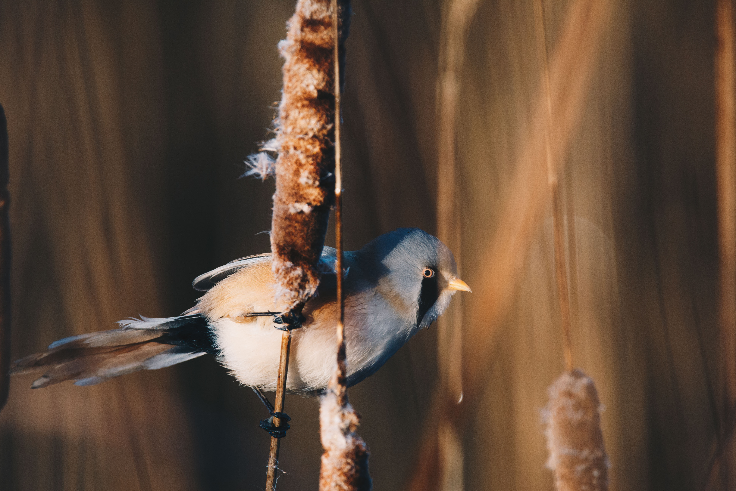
<question>How far away from the viewer does the small bird perched sit?</question>
<answer>It's about 19.6 centimeters away.</answer>
<question>I need to know if pixel (438, 267) is closer than 33 centimeters to the camera. True or false?</question>
<answer>true</answer>
<question>Find the depth of pixel (396, 285).</question>
<answer>The camera is 20.1 centimeters from pixel (396, 285).</answer>
<question>What is the true 3D distance from the small bird perched @ (253, 333) to pixel (396, 285)?</question>
<answer>About 5.0 centimeters, straight-line.</answer>
<question>What depth would a depth sensor at the camera report for pixel (312, 194)?</question>
<answer>The camera is 14.4 centimeters from pixel (312, 194).</answer>
<question>Please report the distance between the lens and pixel (309, 43).</question>
<answer>Its depth is about 14.0 centimeters.</answer>
<question>Let me check the distance from pixel (438, 267) to pixel (309, 43).</question>
<answer>Straight line: 9.0 centimeters.</answer>
